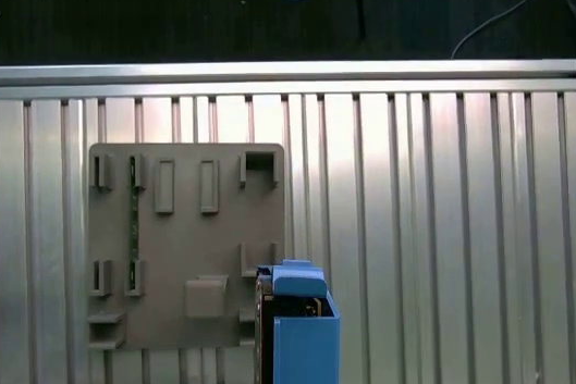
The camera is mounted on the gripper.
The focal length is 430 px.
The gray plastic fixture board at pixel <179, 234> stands 0.144 m high.
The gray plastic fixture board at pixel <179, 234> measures 0.202 m across.
